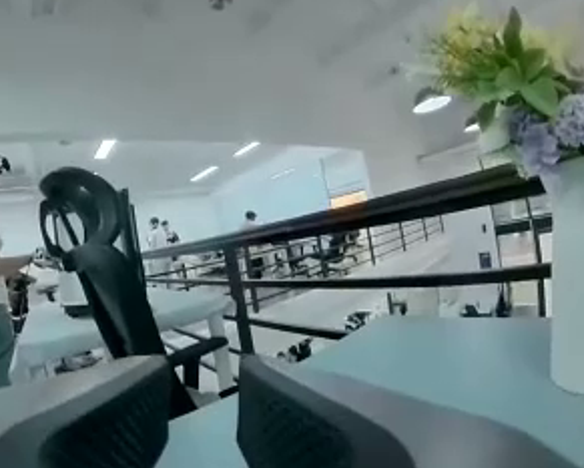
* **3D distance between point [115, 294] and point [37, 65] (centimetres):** 292
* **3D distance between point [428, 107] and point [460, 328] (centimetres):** 390
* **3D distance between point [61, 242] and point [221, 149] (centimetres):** 484
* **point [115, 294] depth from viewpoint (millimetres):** 378
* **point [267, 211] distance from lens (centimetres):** 533
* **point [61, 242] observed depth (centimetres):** 51
